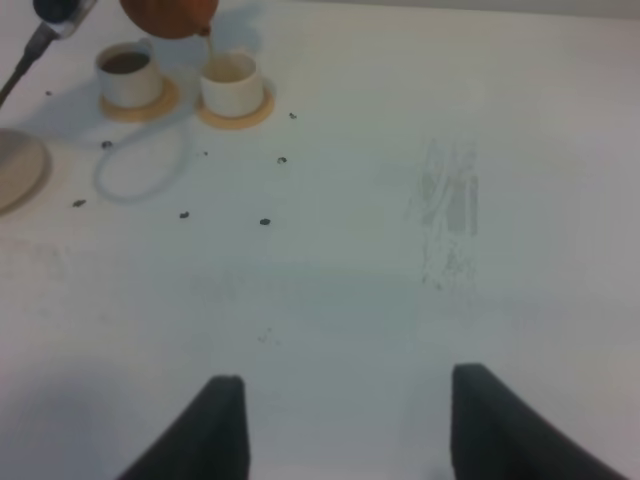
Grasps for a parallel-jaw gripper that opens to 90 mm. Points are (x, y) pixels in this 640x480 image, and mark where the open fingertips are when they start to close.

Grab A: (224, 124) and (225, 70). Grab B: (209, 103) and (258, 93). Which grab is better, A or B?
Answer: A

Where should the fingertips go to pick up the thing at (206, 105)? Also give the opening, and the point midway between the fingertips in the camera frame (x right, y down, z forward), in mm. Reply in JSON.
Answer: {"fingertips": [[183, 103], [279, 84]], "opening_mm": 90, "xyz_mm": [-79, -138, 555]}

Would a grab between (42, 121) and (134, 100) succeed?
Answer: No

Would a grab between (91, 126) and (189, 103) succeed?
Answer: No

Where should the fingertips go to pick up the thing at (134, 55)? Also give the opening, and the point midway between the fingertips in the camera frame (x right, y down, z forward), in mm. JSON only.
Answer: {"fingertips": [[95, 107], [168, 64]], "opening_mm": 86, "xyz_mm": [-172, -148, 565]}

